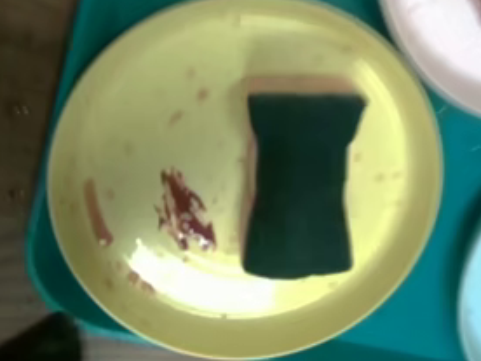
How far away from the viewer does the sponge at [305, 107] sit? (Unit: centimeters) ~25.2 centimeters
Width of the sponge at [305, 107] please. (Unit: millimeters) ~45 millimeters
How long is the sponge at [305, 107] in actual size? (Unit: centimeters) ~9.6 centimeters
